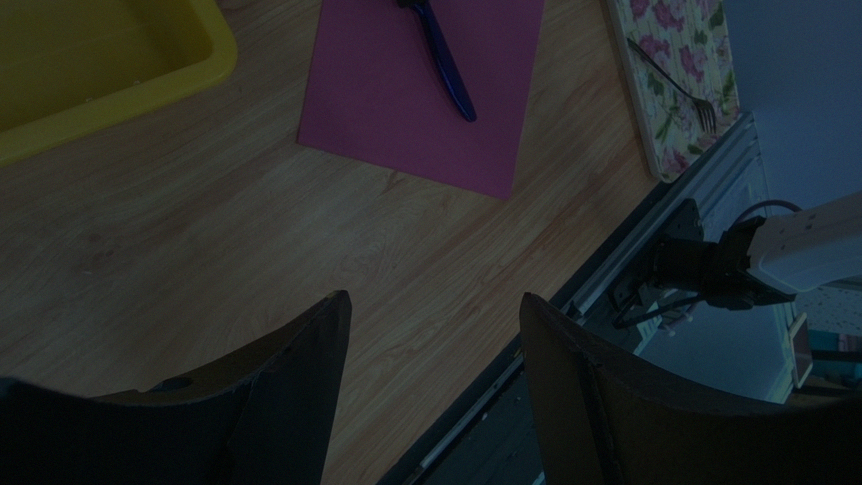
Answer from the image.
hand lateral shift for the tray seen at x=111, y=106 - left: 14.9 cm
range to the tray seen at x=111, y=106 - 19.8 cm
